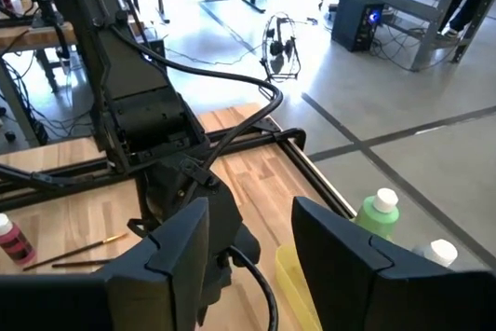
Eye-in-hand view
If the yellow tray located at (x=287, y=251) were picked up and set down at the white cap located at (x=385, y=200), which way would it have moved across the image: left or right?
right
Looking at the frame, which way is the yellow tray located at (x=287, y=251) from the white cap located at (x=385, y=200), up or down?
down
